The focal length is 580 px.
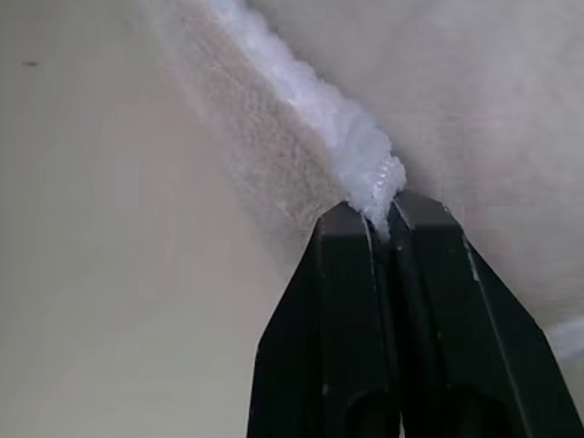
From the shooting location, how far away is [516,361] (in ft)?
0.201

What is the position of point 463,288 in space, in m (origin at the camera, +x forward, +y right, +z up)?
(0.065, 0.020, -0.008)

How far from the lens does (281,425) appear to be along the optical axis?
60 millimetres

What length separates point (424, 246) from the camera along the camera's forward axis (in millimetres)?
70

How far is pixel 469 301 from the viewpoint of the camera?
6.4cm

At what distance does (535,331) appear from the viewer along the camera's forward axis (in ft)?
0.212

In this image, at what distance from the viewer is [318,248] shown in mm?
75

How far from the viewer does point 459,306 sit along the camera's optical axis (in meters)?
0.063

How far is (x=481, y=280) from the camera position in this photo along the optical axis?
0.068m

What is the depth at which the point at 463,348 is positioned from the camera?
0.060m
